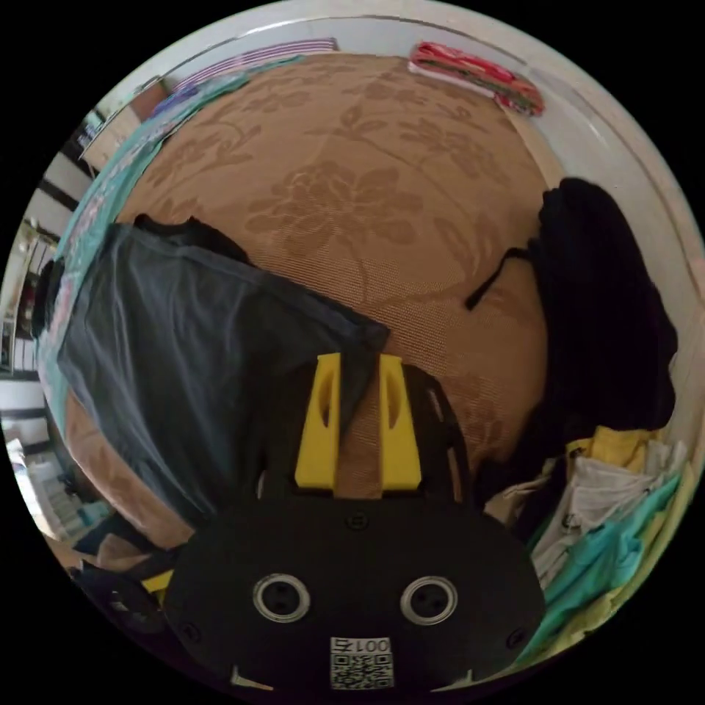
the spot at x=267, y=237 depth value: 20.3 cm
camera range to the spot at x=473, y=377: 19.1 cm
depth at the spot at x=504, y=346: 19.2 cm
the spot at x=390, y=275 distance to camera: 20.0 cm
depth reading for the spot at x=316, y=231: 20.3 cm
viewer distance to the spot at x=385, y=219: 20.5 cm
